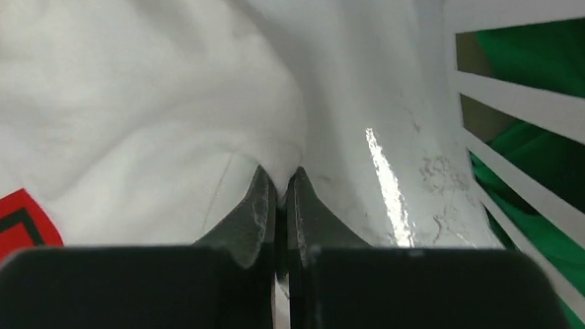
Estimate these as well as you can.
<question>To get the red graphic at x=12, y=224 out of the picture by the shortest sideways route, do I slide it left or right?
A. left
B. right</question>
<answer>A</answer>
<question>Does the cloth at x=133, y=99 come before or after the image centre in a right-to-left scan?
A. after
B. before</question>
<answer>A</answer>
